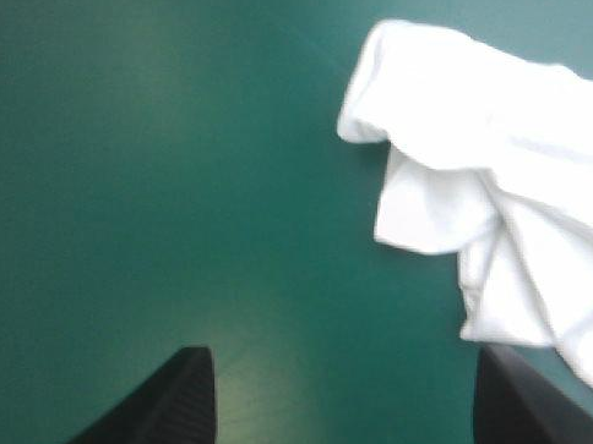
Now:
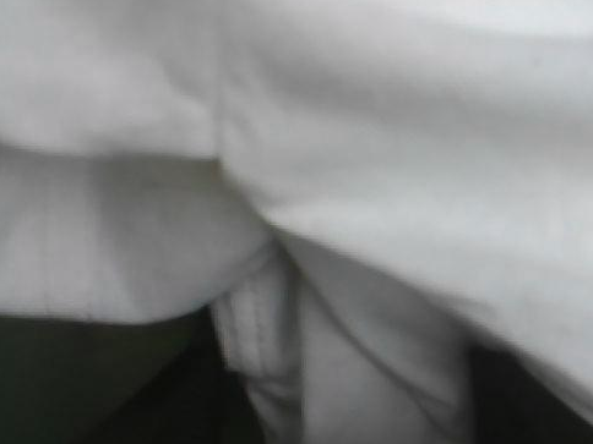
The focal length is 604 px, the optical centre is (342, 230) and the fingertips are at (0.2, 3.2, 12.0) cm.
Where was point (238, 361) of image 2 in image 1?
[465, 278]
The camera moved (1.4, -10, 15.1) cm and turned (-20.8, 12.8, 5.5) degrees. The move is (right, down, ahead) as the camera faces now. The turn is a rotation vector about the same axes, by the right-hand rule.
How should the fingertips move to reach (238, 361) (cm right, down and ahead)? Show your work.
Same point in image 1: (465, 278)
Lens distortion: small
Without the rotation = (465, 278) rotated by (20.8, -12.8, -5.5) degrees = (323, 49)
Shift in y = 49 - 361 = -312 px
Pixels from centre = 49 - 230 = -181 px
Depth = (focal length * move down - pixels from centre * move ahead) / shift = (604 * (-10) - (-181) * 15.1) / (-312) = (-6040 - (-2733.1)) / (-312) = -3306.9 / (-312) = 10.6 cm
Right of the camera = (x - centre x) * depth / focal length = (238 - 342) * 10.6 / 604 = -1.8 cm
Down from the camera = (y - centre y) * depth / focal length = (361 - 230) * 10.6 / 604 = 2.3 cm
Offset = (right, down, depth) - fingertips = (-1.8, 2.3, 10.6) - (0.2, 3.2, 12.0) = (-2.0, -0.9, -1.4) cm
Between the fingers? maybe
